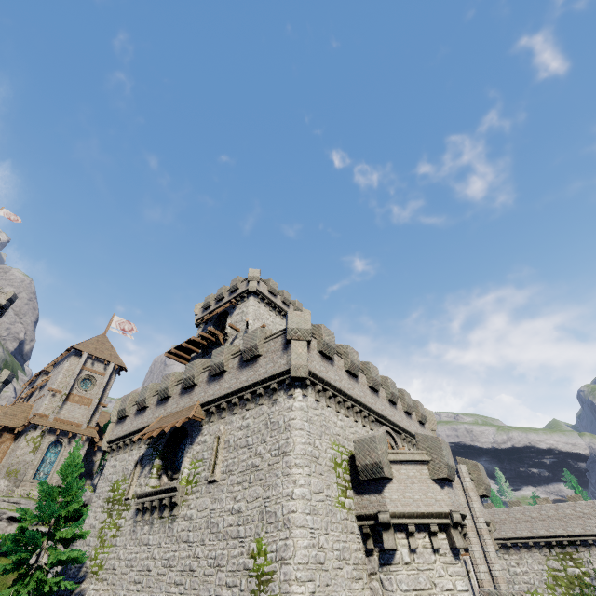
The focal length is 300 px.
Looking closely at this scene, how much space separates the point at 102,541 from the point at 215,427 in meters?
10.6

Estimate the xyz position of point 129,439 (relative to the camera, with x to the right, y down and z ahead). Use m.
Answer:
(-12.75, 10.70, 22.61)

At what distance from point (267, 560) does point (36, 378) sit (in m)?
48.0

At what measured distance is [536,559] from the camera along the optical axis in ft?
99.0

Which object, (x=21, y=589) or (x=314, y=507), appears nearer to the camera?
(x=314, y=507)

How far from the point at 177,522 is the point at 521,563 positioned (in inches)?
1437

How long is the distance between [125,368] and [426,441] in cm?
3932

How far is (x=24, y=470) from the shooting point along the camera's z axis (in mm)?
29094

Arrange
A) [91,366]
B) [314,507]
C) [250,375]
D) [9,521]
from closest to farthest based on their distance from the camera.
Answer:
[314,507] → [250,375] → [9,521] → [91,366]

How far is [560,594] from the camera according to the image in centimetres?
2817

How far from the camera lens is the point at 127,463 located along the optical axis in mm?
21594

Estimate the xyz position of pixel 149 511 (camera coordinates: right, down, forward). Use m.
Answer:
(-8.47, 12.19, 17.00)

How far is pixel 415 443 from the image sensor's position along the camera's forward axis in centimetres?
2366

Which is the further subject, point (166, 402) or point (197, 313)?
point (197, 313)

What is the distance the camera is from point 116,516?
62.4ft

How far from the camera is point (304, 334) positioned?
1642 centimetres

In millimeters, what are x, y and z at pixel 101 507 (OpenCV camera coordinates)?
(-13683, 14589, 20703)

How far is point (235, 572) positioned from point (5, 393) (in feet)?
327

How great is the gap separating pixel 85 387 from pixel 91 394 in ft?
3.71

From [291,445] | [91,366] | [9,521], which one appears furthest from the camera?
[91,366]

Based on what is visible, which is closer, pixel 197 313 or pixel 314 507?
pixel 314 507

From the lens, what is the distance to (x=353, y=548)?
13.1m

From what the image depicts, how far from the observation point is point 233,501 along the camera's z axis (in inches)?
547
